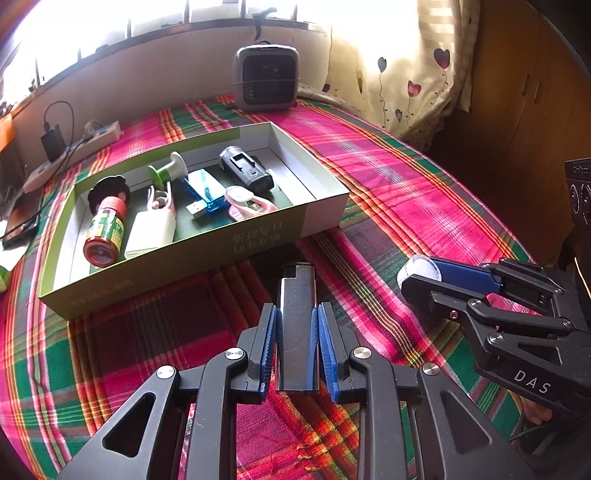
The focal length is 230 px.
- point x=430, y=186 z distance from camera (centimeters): 25.0
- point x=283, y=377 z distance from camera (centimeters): 9.6
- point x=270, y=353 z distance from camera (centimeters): 8.5
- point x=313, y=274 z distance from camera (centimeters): 13.6
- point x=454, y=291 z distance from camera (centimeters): 10.1
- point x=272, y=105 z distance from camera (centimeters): 35.4
